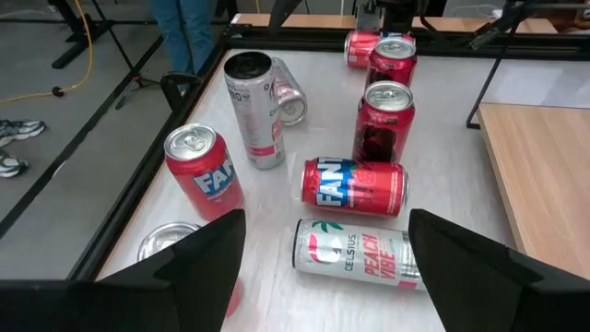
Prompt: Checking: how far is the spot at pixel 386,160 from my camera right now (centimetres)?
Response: 37.5 cm.

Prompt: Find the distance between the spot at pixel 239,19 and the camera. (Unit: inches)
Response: 28.9 in.

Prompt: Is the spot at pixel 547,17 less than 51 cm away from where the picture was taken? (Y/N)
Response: N.

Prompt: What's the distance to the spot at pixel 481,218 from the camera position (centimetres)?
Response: 37.2 cm.

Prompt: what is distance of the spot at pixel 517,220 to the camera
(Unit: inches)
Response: 12.5 in.

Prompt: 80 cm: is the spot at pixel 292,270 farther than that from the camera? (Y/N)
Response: N.

